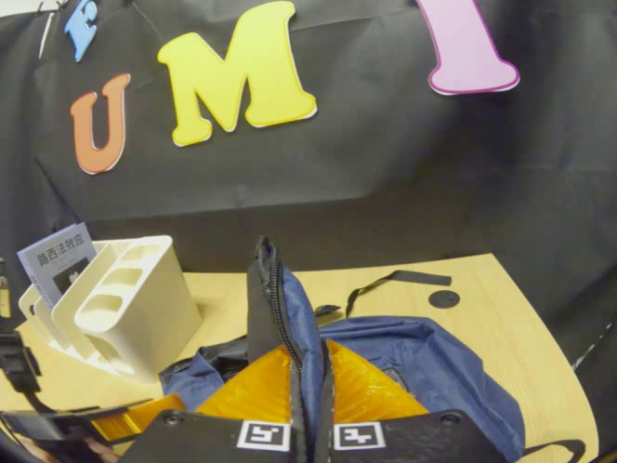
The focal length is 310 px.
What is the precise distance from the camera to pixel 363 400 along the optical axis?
88 millimetres

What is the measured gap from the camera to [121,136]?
70.2cm

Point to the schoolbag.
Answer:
(275,298)

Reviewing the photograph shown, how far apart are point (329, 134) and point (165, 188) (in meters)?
0.43

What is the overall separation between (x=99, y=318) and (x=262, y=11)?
0.72m

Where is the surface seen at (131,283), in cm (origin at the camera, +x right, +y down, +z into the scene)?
(-28.3, 9.3, 42.2)

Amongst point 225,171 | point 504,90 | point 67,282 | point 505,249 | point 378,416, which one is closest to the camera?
point 378,416

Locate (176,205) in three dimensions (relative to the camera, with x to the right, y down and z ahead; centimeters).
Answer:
(-32.5, -7.3, 69.9)

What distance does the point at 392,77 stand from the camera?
45.2cm

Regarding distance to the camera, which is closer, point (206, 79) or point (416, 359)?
point (416, 359)

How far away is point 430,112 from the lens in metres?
0.45

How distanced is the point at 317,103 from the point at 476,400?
1.856 ft

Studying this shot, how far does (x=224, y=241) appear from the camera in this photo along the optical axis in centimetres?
69.2

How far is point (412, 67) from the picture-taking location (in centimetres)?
43.2

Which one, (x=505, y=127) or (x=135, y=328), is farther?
(x=505, y=127)

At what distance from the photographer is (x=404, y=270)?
1.968ft

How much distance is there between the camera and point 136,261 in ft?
1.50

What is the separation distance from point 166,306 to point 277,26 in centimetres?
62.4
